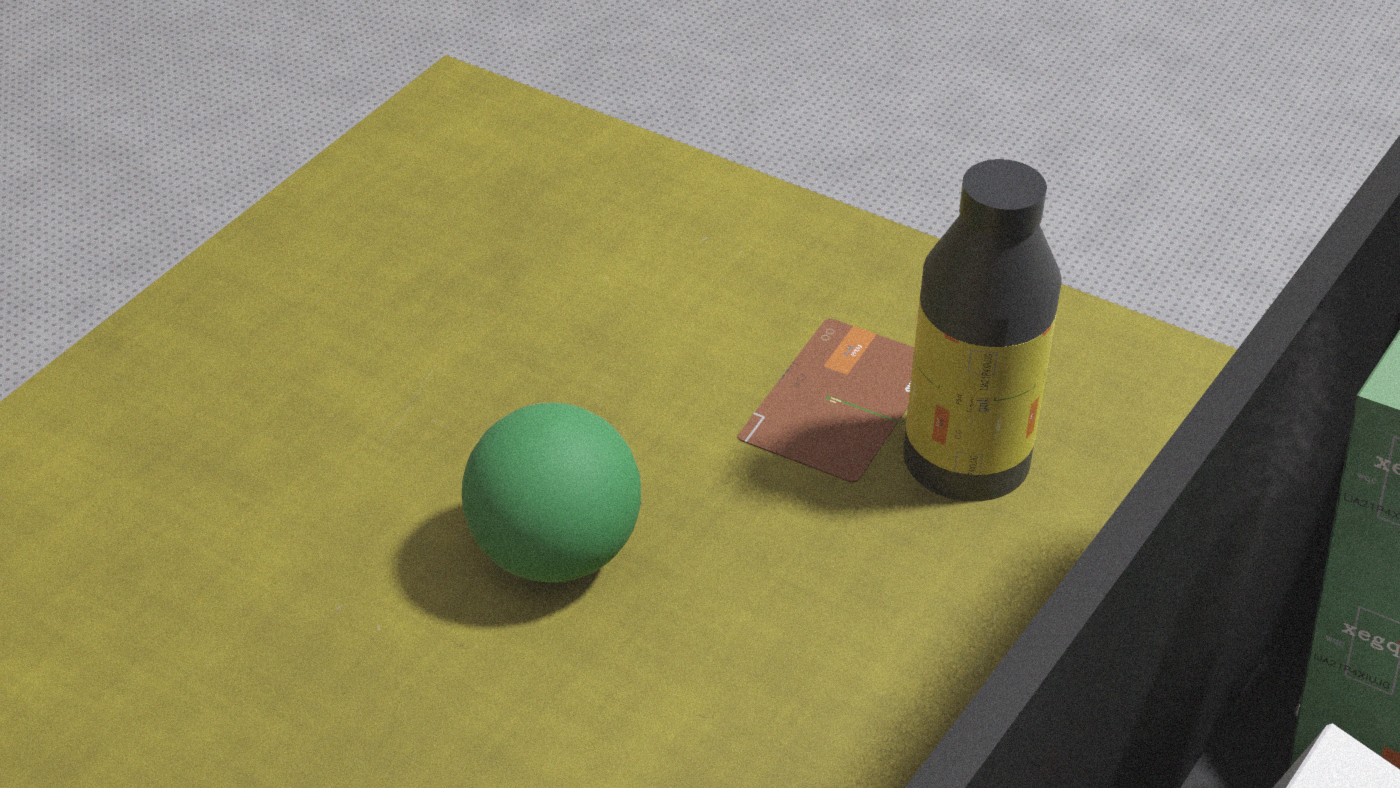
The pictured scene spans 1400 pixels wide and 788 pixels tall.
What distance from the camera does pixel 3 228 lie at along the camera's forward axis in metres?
2.183

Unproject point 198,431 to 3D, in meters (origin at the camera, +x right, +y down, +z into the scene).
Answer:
(-0.204, 0.015, 0.822)

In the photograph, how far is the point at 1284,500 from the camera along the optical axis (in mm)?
632

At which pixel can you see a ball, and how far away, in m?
(551, 492), 0.718 m

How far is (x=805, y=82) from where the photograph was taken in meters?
2.402

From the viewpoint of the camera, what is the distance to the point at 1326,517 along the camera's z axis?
2.386 ft

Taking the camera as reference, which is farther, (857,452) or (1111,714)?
(857,452)

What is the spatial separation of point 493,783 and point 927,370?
22.4cm

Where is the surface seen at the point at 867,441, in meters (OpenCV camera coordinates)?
(0.068, 0.019, 0.820)

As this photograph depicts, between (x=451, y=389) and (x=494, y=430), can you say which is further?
(x=451, y=389)

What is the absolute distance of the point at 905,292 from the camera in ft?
2.923

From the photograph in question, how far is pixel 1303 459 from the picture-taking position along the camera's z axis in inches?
24.83

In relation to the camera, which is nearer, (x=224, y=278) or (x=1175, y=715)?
(x=1175, y=715)

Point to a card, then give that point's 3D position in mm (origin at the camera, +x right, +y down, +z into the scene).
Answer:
[835, 401], at (56, 3, 837)

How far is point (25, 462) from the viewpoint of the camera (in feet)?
2.650

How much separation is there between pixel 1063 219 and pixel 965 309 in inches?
59.71

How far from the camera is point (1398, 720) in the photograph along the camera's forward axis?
583 millimetres

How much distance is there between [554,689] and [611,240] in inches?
10.19

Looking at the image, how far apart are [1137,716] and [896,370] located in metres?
0.304
